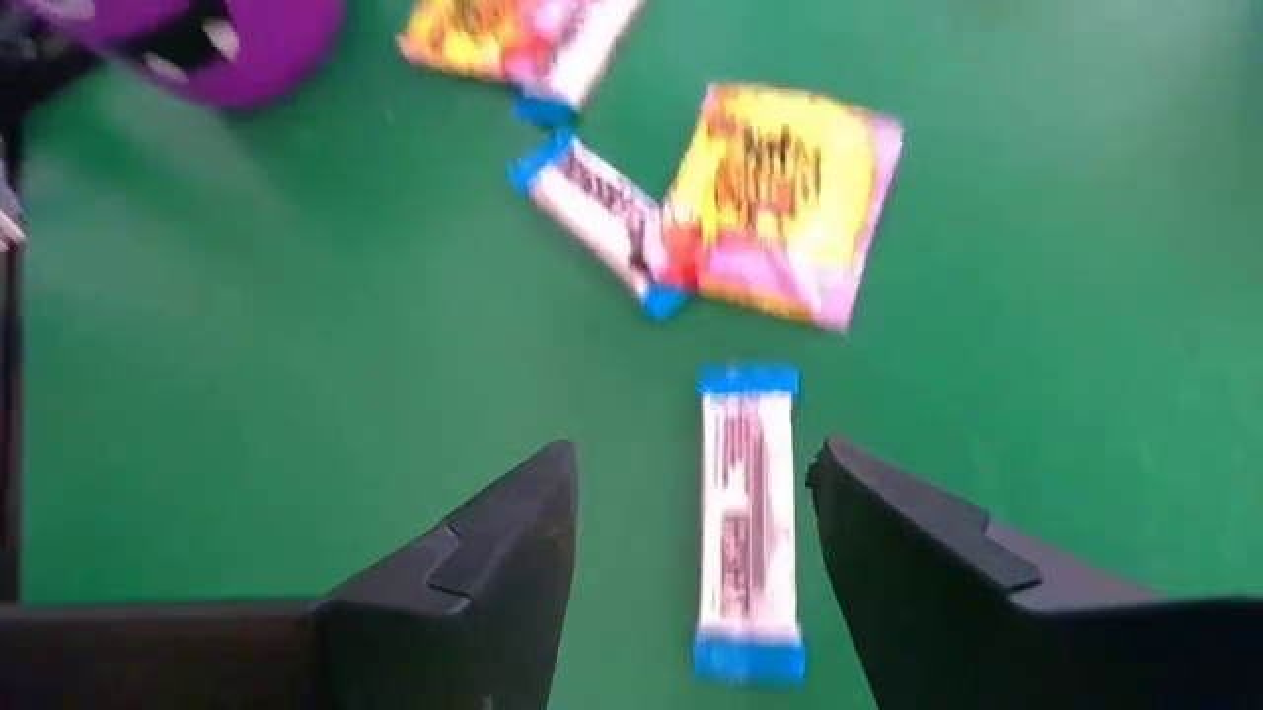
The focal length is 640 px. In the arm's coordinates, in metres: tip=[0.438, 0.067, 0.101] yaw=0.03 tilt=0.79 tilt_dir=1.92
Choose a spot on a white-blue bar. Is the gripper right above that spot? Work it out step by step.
White-blue bar: at (746, 517)
Where the gripper would land: (771, 526)
Gap right in the picture ≈ -0.007 m
Gap up in the picture ≈ 0.002 m
Picture right, in the arm's axes = (cos(yaw), sin(yaw)) = (cos(0.03), sin(0.03)) = (1.000, 0.030)
Picture up, in the arm's axes = (-sin(yaw), cos(yaw)) = (-0.030, 1.000)
Move = gap right × picture right + gap up × picture up = -0.007 × (1.000, 0.030) + 0.002 × (-0.030, 1.000) = (-0.007, 0.002) m
Goal = tip + move = (0.438, 0.067) + (-0.007, 0.002) = (0.431, 0.069) m
Distance to move = √((-0.007)² + 0.002²) = 0.007 m
Lined up (within 0.02 m)? 0.007 < 0.02, so yes
